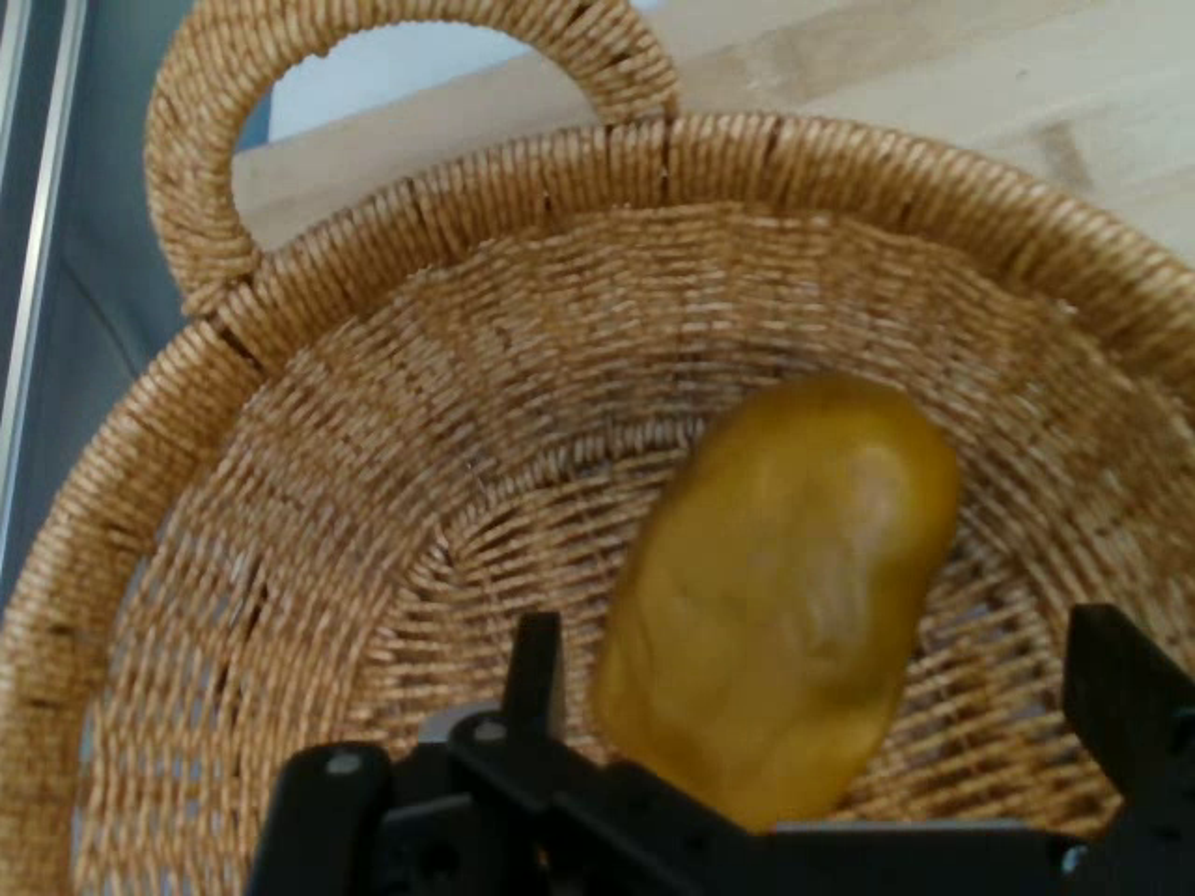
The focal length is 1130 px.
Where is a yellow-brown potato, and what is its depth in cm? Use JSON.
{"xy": [785, 588], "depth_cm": 20.8}
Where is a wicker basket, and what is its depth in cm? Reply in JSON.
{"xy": [843, 159], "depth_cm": 21.2}
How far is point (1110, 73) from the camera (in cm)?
27.8
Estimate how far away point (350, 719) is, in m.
0.274
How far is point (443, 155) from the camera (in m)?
0.315
